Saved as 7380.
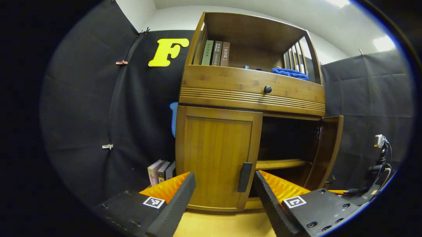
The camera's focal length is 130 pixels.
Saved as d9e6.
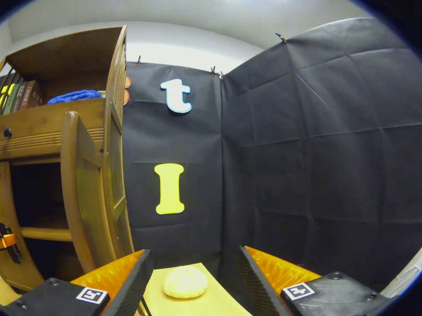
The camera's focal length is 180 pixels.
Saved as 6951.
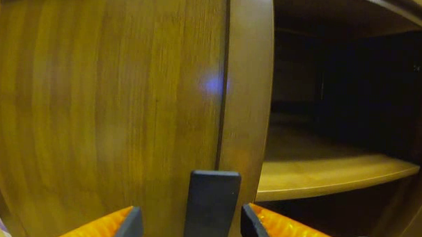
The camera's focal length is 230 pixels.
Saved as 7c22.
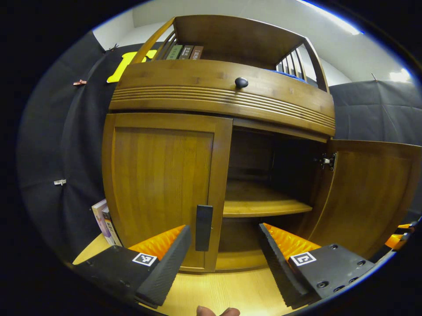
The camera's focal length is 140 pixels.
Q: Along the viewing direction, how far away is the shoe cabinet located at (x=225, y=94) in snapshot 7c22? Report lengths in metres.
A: 0.255 m.
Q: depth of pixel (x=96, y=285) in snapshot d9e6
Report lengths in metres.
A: 0.060 m.
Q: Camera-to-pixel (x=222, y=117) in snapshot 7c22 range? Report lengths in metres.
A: 0.265 m.
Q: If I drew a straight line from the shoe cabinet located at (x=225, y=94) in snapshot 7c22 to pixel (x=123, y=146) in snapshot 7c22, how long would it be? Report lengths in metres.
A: 0.240 m.
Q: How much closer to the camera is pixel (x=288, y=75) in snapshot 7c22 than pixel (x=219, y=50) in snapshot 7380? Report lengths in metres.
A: 0.292 m.
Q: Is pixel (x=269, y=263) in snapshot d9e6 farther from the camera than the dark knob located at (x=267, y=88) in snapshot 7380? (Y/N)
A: N.
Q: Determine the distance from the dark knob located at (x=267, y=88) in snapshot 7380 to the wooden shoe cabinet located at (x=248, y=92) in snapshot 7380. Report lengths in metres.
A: 0.065 m.
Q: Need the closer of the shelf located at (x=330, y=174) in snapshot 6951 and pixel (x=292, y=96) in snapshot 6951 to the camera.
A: The shelf located at (x=330, y=174) in snapshot 6951.
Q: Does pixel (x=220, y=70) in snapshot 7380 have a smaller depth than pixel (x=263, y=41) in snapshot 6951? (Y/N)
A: N.
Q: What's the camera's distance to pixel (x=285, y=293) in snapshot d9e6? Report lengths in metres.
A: 0.055 m.
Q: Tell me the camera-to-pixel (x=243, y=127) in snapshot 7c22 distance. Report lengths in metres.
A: 0.287 m.
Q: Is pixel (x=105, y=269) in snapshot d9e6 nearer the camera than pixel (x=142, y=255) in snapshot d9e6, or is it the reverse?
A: Pixel (x=105, y=269) in snapshot d9e6.
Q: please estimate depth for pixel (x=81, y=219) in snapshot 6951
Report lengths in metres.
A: 0.164 m.
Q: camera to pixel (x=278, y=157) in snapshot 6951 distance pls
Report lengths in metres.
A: 0.273 m.
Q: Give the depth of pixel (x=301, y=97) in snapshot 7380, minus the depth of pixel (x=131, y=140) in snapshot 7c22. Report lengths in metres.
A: 0.107 m.
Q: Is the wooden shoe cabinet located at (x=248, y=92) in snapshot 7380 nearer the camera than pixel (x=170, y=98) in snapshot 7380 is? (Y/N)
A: Y.
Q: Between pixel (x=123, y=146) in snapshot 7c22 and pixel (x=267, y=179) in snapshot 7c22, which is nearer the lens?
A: Pixel (x=123, y=146) in snapshot 7c22.
